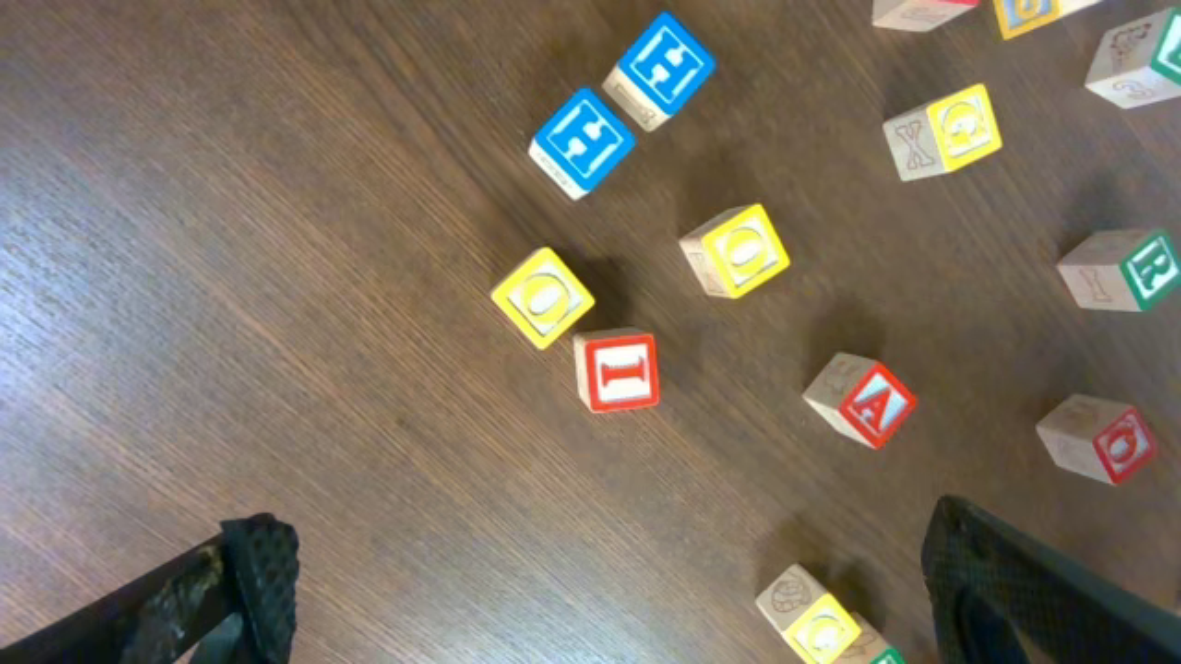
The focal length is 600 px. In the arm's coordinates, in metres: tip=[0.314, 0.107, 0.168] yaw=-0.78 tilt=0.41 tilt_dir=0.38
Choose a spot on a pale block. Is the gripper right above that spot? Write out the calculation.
Pale block: at (1093, 432)
Where the gripper would land: (521, 375)
Offset right in the image ≈ 0.283 m
Offset up in the image ≈ -0.031 m
Image right, in the arm's axes = (cos(yaw), sin(yaw)) = (cos(-0.78), sin(-0.78)) = (0.711, -0.703)
Image up, in the arm's axes = (-sin(yaw), cos(yaw)) = (0.703, 0.711)
Move = offset right × image right + offset up × image up = 0.283 × (0.711, -0.703) + (-0.031) × (0.703, 0.711) = (0.179, -0.221) m
Target = tip + move = (0.314, 0.107) + (0.179, -0.221) = (0.493, -0.114) m
Length of the move = √(0.179² + (-0.221)²) = 0.284 m
Lined up (within 0.02 m)? 0.284 ≥ 0.02, so no
